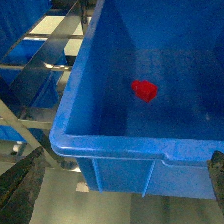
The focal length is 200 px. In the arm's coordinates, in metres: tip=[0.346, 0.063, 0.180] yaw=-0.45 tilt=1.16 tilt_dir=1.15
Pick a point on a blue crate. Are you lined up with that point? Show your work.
Blue crate: pixel (145, 150)
Where the gripper would land if lowered vertically: (125, 220)
Error right in the image ≈ 0.019 m
Error up in the image ≈ 0.038 m
Image right, in the arm's axes = (cos(yaw), sin(yaw)) = (cos(-0.45), sin(-0.45)) = (0.900, -0.435)
Image up, in the arm's axes = (-sin(yaw), cos(yaw)) = (0.435, 0.900)
Move = error right × image right + error up × image up = 0.019 × (0.900, -0.435) + 0.038 × (0.435, 0.900) = (0.034, 0.026) m
New position = tip + move = (0.346, 0.063) + (0.034, 0.026) = (0.380, 0.089) m
Length of the move = √(0.034² + 0.026²) = 0.043 m
Lined up (within 0.02 m)? 0.043 ≥ 0.02, so no
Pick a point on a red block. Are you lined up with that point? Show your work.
Red block: pixel (144, 90)
Where the gripper would land if lowered vertically: (125, 220)
Error right in the image ≈ 0.052 m
Error up in the image ≈ 0.262 m
Image right, in the arm's axes = (cos(yaw), sin(yaw)) = (cos(-0.45), sin(-0.45)) = (0.900, -0.435)
Image up, in the arm's axes = (-sin(yaw), cos(yaw)) = (0.435, 0.900)
Move = error right × image right + error up × image up = 0.052 × (0.900, -0.435) + 0.262 × (0.435, 0.900) = (0.161, 0.213) m
New position = tip + move = (0.346, 0.063) + (0.161, 0.213) = (0.507, 0.276) m
Length of the move = √(0.161² + 0.213²) = 0.267 m
Lined up (within 0.02 m)? 0.267 ≥ 0.02, so no
